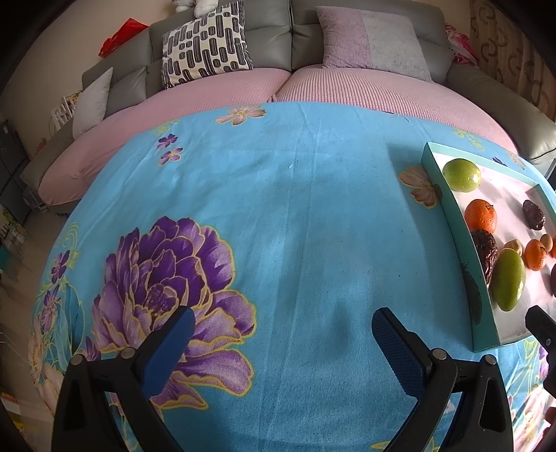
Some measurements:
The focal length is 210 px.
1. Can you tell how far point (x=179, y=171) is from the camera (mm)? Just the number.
245
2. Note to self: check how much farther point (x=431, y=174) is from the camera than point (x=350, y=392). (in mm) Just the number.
86
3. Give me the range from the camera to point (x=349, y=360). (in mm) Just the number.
117
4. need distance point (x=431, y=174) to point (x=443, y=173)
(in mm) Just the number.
16
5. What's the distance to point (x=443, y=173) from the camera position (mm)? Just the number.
182
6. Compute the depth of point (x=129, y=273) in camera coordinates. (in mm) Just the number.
165
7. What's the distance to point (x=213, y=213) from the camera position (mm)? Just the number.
197
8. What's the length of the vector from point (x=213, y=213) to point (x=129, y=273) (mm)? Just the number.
103
